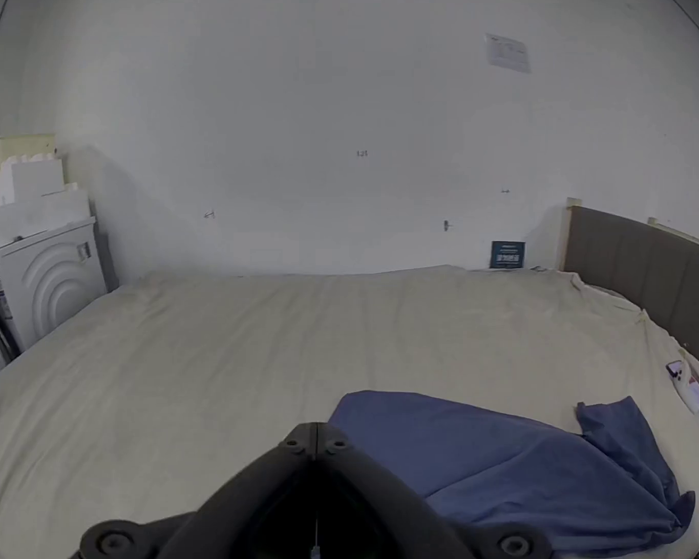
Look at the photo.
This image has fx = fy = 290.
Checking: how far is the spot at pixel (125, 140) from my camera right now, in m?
0.984
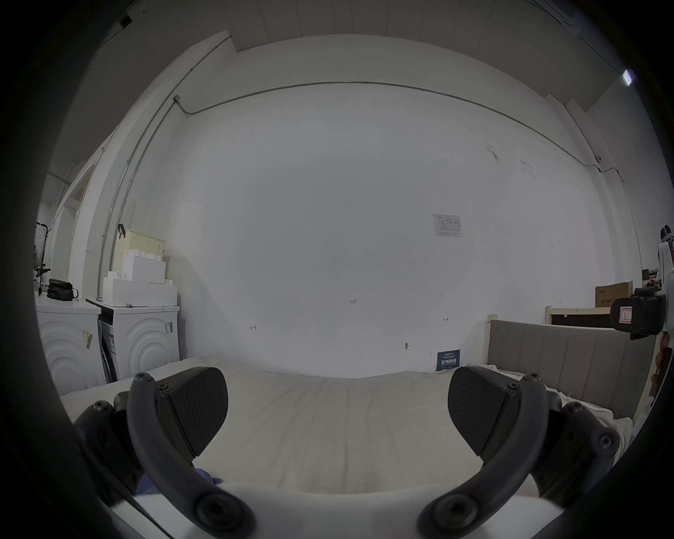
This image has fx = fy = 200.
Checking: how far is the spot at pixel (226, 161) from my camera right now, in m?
1.408
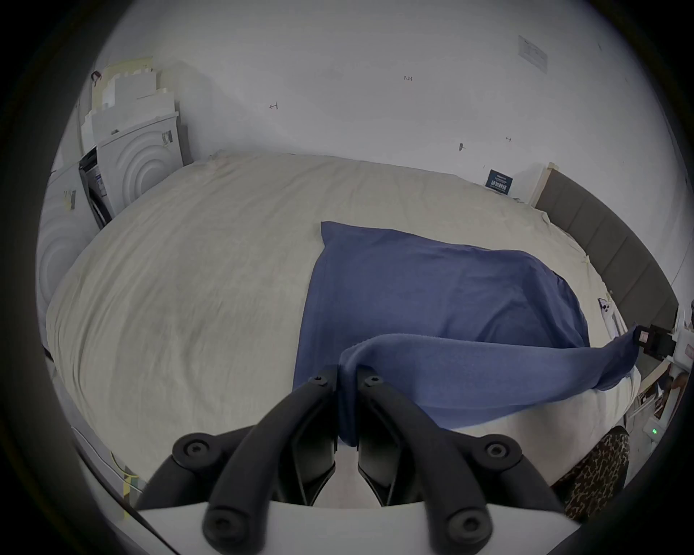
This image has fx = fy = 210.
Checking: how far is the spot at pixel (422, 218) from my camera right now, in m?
0.477
